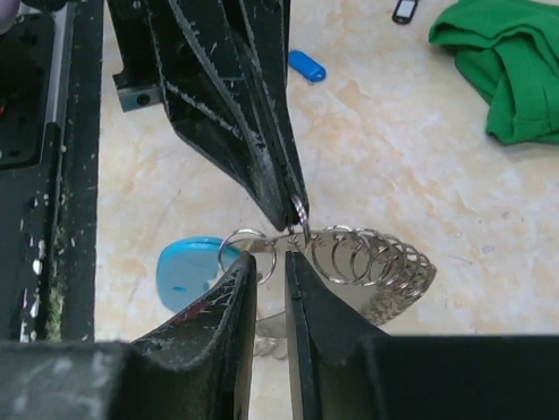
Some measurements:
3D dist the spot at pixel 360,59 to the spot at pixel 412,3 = 0.107 m
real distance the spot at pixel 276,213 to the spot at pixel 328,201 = 0.221 m
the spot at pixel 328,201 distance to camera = 0.376 m
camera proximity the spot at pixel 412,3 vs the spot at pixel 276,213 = the spot at pixel 276,213
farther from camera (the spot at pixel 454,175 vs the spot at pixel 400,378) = the spot at pixel 454,175
